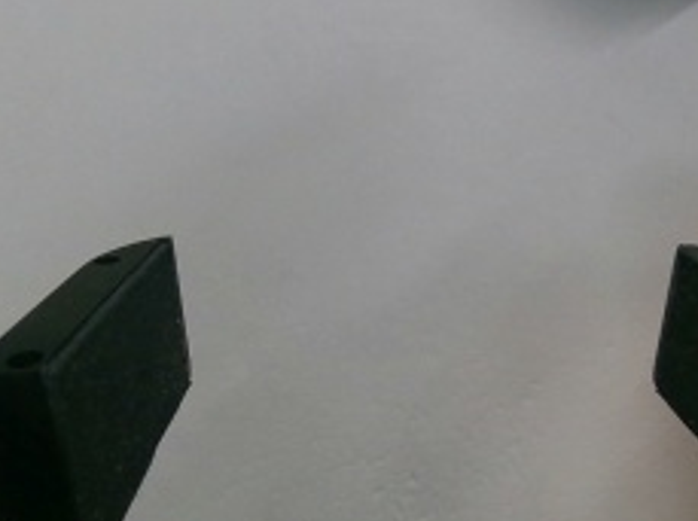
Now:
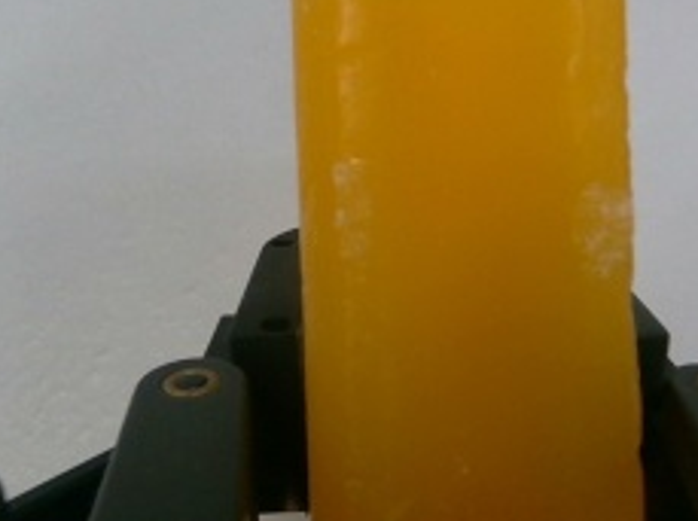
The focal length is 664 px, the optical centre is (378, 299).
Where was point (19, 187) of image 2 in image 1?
[475, 247]
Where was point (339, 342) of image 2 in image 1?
out of view
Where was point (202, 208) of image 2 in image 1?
[619, 283]
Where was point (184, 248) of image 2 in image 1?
[604, 311]
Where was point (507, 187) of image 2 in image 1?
out of view
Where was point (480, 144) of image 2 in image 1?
out of view
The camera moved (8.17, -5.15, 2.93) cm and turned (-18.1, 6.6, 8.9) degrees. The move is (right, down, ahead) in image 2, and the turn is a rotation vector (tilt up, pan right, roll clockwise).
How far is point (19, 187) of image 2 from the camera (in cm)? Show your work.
Match in image 1: (475, 247)
Lens distortion: small
Without the rotation = (475, 247) rotated by (18.1, -6.6, -8.9) degrees = (375, 15)
Parallax in x = 375 - 19 = 356 px
Pixels from centre = 375 - 378 = -3 px
Depth = (focal length × move right - pixels from centre × move ahead) / parallax = (664 × 8.17 - (-3) × 2.93) / 356 = (5424.88 - (-8.79)) / 356 = 5433.67 / 356 = 15.3 cm
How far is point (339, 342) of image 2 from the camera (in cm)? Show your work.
Match in image 1: out of view, so can't triangulate
Depth ≈ 7.3 cm
